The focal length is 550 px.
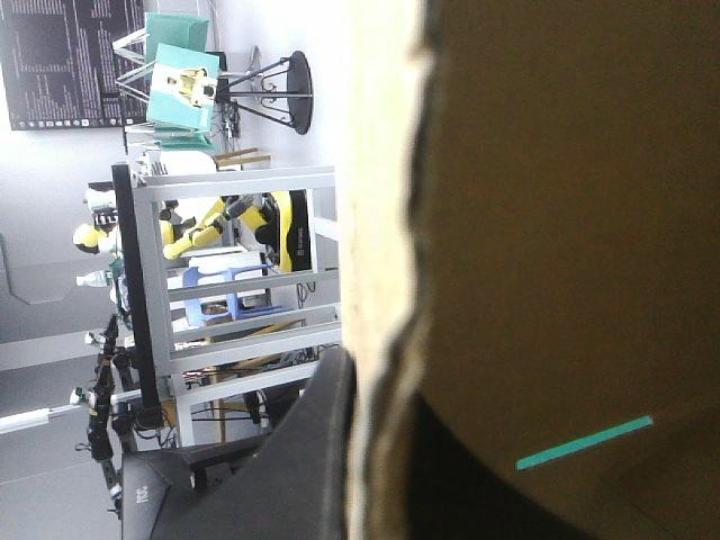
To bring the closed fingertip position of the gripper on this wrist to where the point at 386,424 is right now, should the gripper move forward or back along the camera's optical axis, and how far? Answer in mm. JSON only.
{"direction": "back", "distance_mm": 35}

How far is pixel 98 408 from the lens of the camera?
1878 millimetres

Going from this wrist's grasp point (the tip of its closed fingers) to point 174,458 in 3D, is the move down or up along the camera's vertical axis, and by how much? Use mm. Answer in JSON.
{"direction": "down", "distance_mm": 576}

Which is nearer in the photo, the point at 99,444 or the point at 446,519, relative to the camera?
the point at 446,519

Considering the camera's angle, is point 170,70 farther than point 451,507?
Yes

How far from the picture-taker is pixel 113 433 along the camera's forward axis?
1.958 meters

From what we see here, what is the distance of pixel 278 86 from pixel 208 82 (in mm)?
732

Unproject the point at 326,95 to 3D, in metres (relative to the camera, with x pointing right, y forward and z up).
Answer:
(-0.166, 3.164, 0.838)

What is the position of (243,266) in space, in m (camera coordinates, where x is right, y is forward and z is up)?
(-0.930, 4.602, -0.197)

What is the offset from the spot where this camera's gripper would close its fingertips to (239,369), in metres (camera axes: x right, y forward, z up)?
(-0.461, 2.074, -0.470)

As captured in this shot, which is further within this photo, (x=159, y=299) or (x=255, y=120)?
(x=255, y=120)

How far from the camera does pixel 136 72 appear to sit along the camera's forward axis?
324.8 centimetres

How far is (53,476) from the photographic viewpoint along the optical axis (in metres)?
3.749

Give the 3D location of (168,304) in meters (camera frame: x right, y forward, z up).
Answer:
(-0.623, 1.854, -0.206)

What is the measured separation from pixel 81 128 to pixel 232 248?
1581 mm

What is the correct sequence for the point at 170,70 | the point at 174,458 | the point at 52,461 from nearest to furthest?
the point at 174,458
the point at 170,70
the point at 52,461

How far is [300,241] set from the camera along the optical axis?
3.509 metres

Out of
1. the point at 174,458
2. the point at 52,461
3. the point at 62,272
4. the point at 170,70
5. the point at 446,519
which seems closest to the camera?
the point at 446,519

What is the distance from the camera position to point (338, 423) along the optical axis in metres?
0.086

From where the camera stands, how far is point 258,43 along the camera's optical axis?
4.215m

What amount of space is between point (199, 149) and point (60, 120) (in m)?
1.905

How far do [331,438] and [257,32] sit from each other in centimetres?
450.0

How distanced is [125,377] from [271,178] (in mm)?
1020

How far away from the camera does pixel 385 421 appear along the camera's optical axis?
0.086m

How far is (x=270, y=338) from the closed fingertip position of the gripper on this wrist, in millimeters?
1920

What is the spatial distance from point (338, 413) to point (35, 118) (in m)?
5.293

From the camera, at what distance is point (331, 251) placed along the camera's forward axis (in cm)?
330.7
